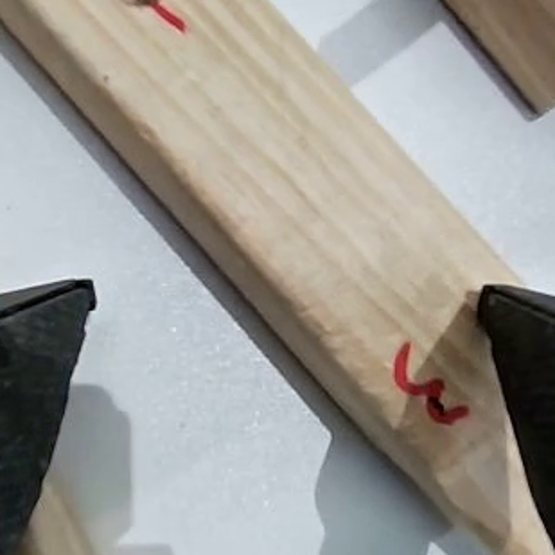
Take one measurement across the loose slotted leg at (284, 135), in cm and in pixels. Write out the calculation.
Physical size ≈ 4.4 cm
Opposite edges: (184, 224), (343, 84)
Size in pixels = √((343 - 184)² + (224 - 84)²) = 212 px
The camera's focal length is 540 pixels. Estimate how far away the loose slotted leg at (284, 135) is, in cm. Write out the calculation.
Depth = focal length · physical size / size in pixels = 540 · 4.4 / 212 = 11.2 cm
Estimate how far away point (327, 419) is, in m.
0.11
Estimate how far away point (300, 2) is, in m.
0.13
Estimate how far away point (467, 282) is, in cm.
10.7
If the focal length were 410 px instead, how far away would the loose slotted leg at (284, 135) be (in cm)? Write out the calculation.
Depth = focal length · physical size / size in pixels = 410 · 4.4 / 212 = 8.5 cm
